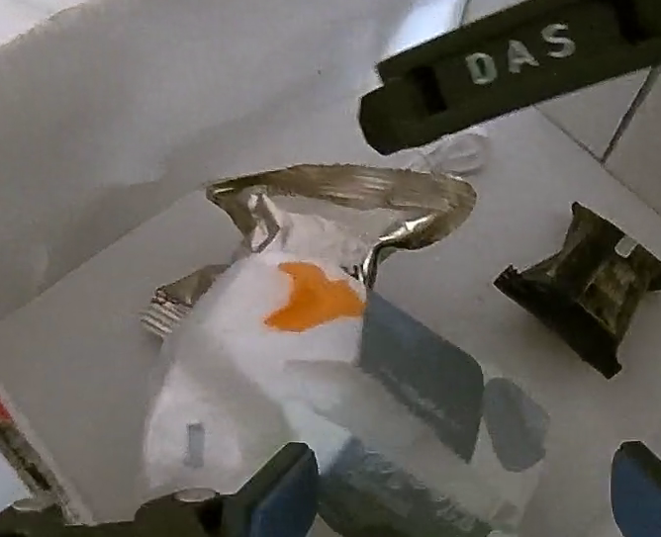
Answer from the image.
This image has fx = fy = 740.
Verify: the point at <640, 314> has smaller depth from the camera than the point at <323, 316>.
no
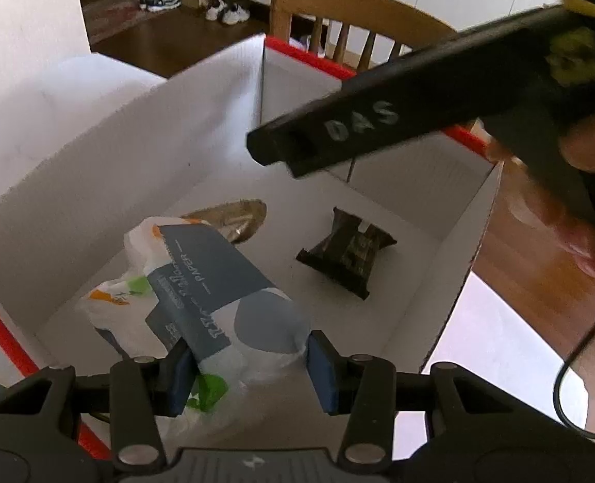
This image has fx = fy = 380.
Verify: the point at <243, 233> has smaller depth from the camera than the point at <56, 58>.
yes
